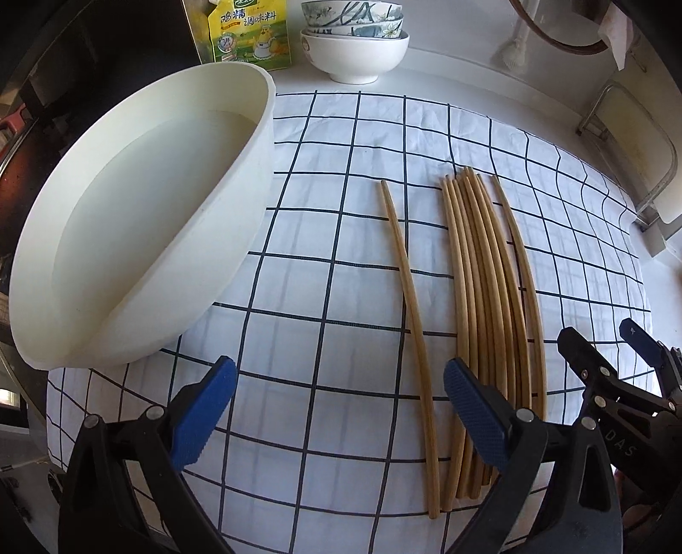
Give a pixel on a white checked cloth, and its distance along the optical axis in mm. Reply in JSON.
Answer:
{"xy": [333, 238], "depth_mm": 172}

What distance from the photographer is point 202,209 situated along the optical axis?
0.09 metres

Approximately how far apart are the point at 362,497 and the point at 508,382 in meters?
0.11

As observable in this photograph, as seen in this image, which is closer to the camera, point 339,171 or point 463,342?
point 463,342

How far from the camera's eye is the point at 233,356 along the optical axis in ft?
0.47

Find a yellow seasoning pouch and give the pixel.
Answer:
(242, 30)

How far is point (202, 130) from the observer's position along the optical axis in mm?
189

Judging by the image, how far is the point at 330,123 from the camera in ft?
0.70

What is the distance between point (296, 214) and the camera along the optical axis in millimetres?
180

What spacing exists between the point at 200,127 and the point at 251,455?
0.27 meters

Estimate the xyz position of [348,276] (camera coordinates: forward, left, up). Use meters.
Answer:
(0.162, -0.004, 0.006)

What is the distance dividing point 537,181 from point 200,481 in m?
0.39

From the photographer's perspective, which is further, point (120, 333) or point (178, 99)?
point (178, 99)

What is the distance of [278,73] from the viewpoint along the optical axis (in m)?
0.28

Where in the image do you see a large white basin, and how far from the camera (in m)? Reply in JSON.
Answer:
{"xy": [141, 230], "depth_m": 0.149}

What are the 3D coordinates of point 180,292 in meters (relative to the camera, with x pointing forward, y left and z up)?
(0.099, 0.070, -0.003)

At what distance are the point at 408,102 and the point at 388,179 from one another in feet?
0.36

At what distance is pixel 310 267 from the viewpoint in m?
0.16

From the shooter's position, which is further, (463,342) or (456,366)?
(463,342)

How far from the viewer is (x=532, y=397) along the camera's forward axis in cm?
13.1
